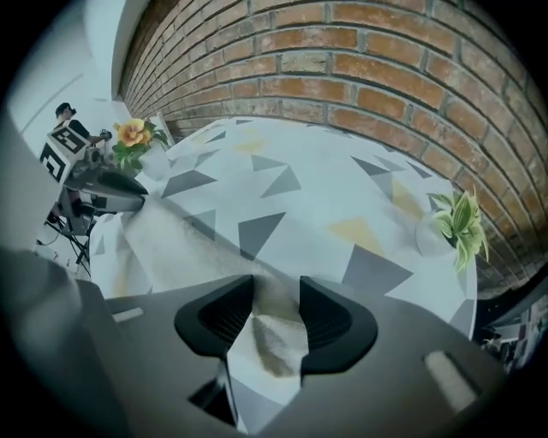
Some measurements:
Estimate the distance that separates point column 197, row 147 and point column 250, row 224. Measure in inches. Answer: 11.6
How far away does point column 309, row 269 sit from the point where this was shot? Measure in inches. Answer: 4.5
Which has the larger depth value, point column 250, row 224 or point column 197, row 147? Answer: point column 197, row 147
Which of these two is further from the camera: point column 286, row 251, point column 169, row 190? Answer: point column 169, row 190
